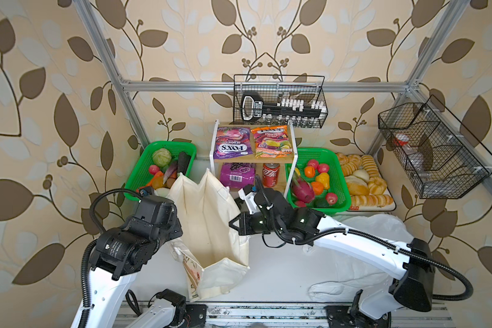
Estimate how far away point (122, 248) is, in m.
0.381
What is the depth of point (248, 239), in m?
0.645
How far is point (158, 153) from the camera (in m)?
1.128
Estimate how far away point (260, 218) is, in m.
0.560
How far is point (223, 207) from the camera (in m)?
0.728
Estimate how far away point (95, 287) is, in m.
0.375
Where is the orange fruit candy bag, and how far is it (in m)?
(268, 143), 0.770 m
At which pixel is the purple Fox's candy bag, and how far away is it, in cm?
(228, 144), 78.1 cm
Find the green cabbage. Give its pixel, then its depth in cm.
(162, 157), 112.2 cm
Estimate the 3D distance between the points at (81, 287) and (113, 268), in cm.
5.4
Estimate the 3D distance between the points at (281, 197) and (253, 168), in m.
0.349
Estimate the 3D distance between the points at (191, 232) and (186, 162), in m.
0.380
